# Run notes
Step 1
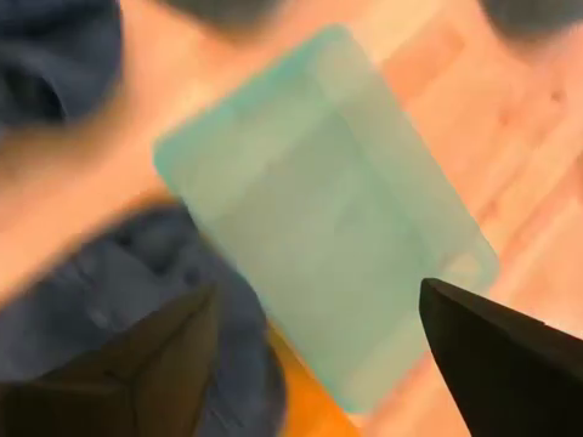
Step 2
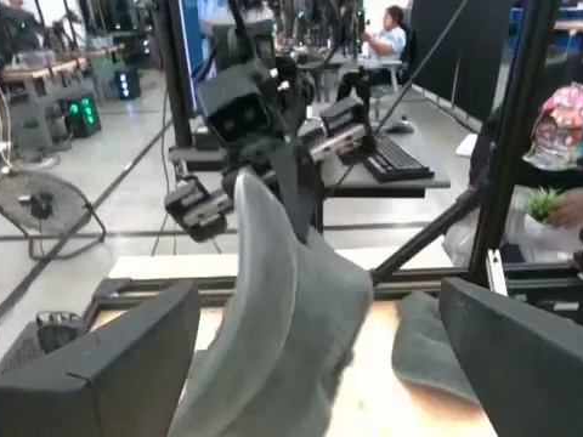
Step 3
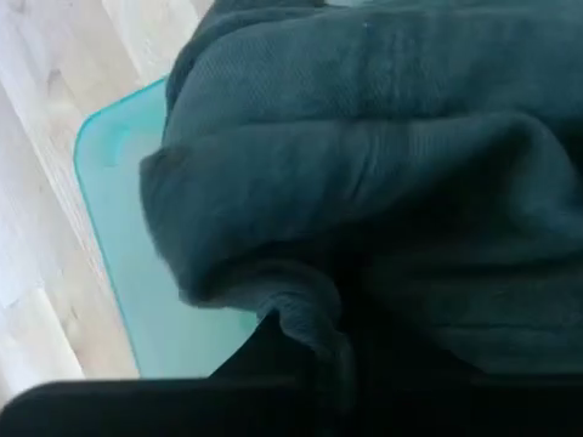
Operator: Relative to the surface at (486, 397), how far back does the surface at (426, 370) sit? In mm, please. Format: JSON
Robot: {"answer_mm": 22}
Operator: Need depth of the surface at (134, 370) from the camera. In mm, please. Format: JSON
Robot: {"answer_mm": 240}
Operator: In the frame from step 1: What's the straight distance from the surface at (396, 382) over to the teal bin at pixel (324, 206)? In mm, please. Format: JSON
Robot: {"answer_mm": 187}
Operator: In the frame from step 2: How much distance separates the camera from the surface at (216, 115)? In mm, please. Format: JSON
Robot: {"answer_mm": 297}
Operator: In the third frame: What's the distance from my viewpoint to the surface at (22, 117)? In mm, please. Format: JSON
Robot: {"answer_mm": 247}
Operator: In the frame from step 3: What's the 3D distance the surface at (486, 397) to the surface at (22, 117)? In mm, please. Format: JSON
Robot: {"answer_mm": 296}
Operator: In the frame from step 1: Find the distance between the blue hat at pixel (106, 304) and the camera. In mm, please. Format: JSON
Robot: {"answer_mm": 230}
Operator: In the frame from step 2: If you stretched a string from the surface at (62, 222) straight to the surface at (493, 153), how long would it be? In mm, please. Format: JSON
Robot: {"answer_mm": 2599}
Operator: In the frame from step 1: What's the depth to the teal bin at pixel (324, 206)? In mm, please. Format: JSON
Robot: {"answer_mm": 369}
